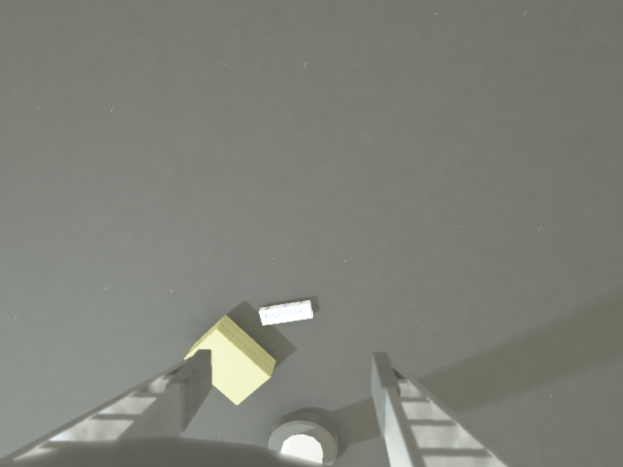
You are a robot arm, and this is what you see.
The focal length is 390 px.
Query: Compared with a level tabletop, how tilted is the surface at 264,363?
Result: about 89 deg
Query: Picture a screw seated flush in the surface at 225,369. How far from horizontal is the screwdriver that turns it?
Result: about 90 deg
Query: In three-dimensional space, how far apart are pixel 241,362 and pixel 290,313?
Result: about 0.080 m
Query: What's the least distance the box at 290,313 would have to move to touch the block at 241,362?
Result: about 0.029 m
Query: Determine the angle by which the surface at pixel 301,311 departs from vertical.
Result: about 90 deg
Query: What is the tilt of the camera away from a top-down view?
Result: about 17 deg
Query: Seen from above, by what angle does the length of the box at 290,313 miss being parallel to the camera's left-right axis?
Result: about 12 deg
